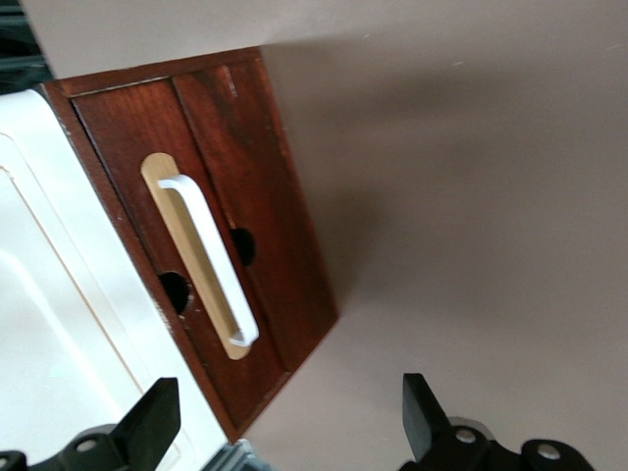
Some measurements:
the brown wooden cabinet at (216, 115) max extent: 13.6 inches
